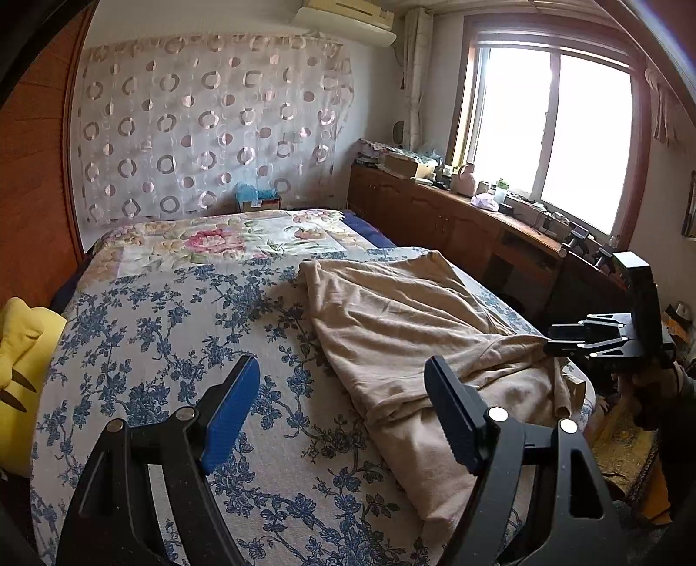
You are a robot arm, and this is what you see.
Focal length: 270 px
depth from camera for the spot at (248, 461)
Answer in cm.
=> about 15.7cm
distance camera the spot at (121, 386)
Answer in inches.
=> about 6.8in
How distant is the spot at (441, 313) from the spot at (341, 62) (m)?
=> about 2.242m
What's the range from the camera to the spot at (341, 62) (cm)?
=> about 155.7cm
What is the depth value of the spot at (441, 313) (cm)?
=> about 33.0cm
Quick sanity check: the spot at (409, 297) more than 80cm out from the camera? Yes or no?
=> no
